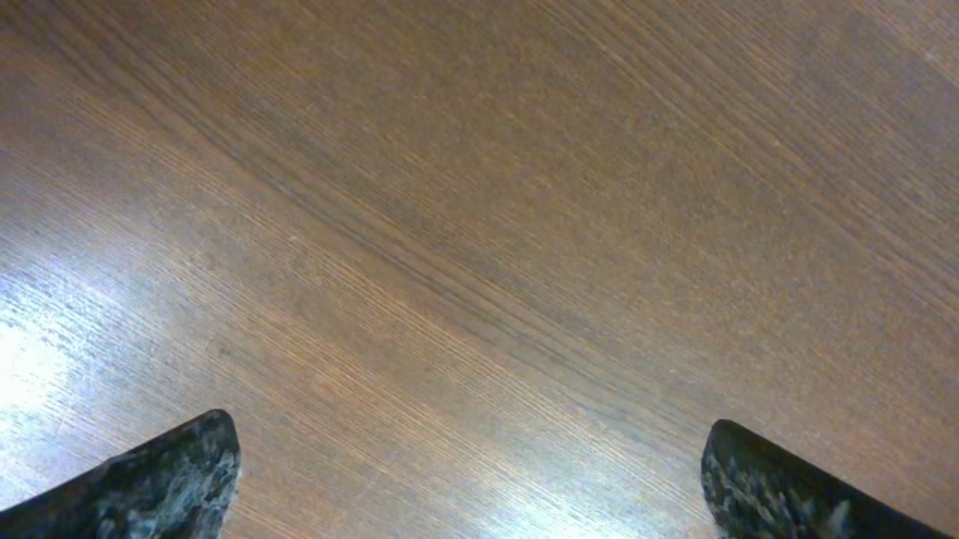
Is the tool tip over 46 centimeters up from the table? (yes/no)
No
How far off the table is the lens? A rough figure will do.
Approx. 28 centimeters
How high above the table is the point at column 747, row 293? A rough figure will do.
Approx. 0 centimeters
